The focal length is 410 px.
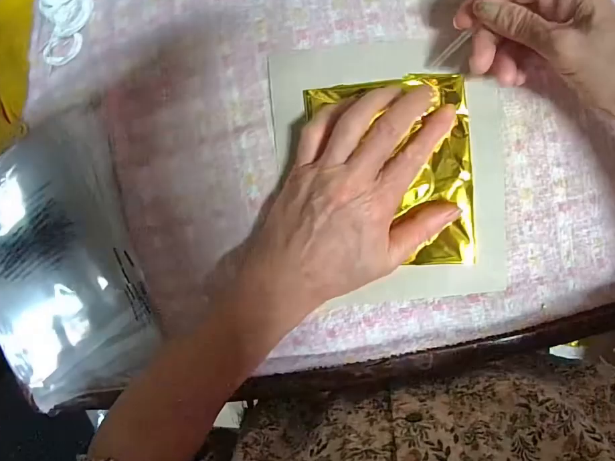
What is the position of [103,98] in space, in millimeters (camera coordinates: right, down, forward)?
(-173, -110, 303)

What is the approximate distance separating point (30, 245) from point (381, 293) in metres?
0.319

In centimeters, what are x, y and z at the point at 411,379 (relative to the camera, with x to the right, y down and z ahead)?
(8.1, 11.9, 30.8)

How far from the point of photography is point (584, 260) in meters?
0.277

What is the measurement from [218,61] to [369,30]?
11.5cm

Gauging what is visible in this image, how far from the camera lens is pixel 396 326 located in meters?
0.307

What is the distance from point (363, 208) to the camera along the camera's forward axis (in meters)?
0.259

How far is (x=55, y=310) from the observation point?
1.087 ft

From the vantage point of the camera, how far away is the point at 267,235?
290mm

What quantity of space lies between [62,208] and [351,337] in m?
0.270

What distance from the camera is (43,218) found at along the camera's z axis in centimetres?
31.7

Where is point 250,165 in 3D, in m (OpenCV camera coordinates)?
(-0.044, -0.048, 0.305)

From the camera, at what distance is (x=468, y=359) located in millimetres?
299

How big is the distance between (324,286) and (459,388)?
0.137 metres

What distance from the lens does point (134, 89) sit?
0.988ft

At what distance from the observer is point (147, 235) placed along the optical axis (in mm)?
321
